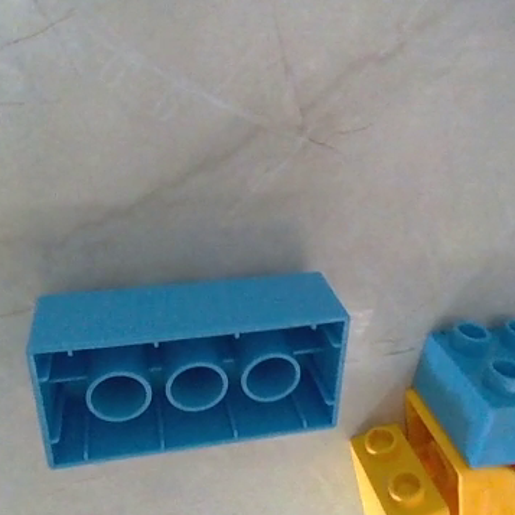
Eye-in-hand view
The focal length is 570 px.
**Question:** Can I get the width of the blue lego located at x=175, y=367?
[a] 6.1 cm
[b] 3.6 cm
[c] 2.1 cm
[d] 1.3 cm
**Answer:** b

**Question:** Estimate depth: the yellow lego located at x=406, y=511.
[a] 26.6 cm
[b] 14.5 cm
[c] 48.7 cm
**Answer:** b

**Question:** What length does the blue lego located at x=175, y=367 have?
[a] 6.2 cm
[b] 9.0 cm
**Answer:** a

